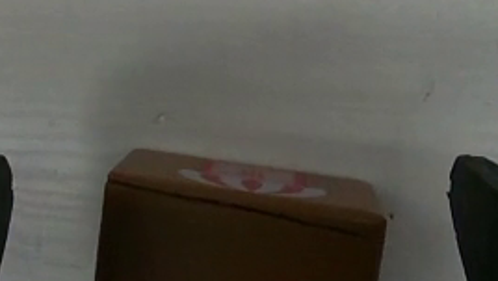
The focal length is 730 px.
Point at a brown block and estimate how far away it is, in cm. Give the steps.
Location: (242, 246)
Endpoints: (100, 224), (380, 266)
Apparent size = sqrt((380 - 100)^2 + (266 - 224)^2) = 283 px
Actual size: about 5.9 cm
Depth = focal length * actual size / apparent size = 730 * 5.9 / 283 = 15.2 cm
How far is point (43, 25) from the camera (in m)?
0.178
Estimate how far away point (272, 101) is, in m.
0.177
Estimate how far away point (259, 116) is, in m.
0.178
